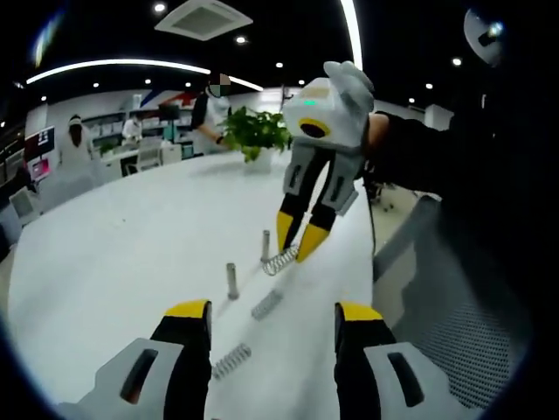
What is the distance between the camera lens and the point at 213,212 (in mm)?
471

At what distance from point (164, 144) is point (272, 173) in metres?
2.533

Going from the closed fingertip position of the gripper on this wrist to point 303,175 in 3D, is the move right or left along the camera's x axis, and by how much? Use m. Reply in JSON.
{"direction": "right", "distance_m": 0.024}

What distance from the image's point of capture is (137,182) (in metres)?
0.696

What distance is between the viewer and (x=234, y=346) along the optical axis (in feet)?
0.552

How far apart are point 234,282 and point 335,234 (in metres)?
0.274

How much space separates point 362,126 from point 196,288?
287mm

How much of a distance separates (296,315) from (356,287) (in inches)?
4.60

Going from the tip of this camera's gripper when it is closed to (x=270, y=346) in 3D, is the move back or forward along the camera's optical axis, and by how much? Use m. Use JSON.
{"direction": "forward", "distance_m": 0.058}

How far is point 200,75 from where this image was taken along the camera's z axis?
3.574 meters

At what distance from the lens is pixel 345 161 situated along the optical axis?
172mm

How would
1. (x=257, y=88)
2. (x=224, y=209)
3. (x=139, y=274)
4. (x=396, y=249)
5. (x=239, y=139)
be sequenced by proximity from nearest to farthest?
(x=139, y=274) < (x=396, y=249) < (x=224, y=209) < (x=239, y=139) < (x=257, y=88)

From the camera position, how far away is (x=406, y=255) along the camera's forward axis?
0.248 metres

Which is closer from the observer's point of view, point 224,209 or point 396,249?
point 396,249

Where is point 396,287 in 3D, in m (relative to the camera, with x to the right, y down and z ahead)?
(0.185, 0.112, 0.230)

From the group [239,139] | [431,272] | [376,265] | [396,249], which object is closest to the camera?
[431,272]

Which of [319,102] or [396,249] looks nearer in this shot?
[319,102]

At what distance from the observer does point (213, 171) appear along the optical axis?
875 millimetres

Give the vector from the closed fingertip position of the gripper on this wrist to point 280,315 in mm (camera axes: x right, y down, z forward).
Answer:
(0, 71, 101)

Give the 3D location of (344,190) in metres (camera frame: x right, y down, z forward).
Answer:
(0.065, -0.025, 0.174)

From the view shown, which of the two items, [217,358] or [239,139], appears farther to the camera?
[239,139]

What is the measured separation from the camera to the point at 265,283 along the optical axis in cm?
26.8

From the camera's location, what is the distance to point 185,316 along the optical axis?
3.12 inches

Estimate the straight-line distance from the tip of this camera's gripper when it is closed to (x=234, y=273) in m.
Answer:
0.117

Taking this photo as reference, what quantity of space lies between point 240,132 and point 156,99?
4.334 m

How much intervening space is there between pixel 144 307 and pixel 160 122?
453.2cm

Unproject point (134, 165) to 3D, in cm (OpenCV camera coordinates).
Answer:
(-209.4, -72.1, 201.3)
